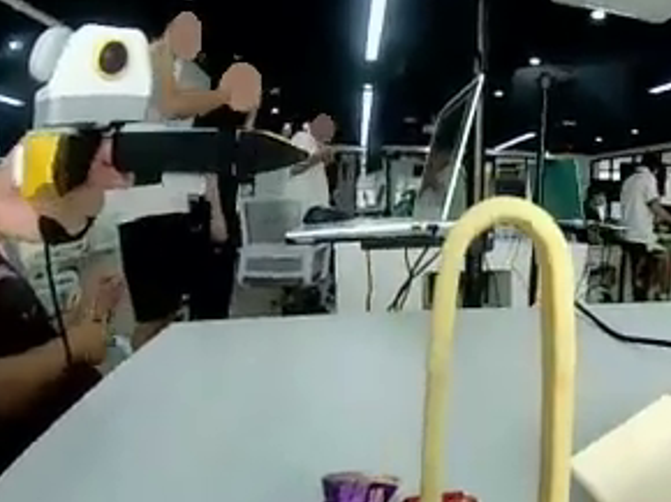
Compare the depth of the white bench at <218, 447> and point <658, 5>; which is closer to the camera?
The white bench at <218, 447>, I think.
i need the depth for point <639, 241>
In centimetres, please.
I'd say 349.0 centimetres.
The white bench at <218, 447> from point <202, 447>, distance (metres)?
Straight line: 0.011 metres.
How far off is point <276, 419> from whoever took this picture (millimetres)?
Its depth is about 327 millimetres.
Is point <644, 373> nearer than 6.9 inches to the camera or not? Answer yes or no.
No.
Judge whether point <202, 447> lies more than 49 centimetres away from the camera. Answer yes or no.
No.
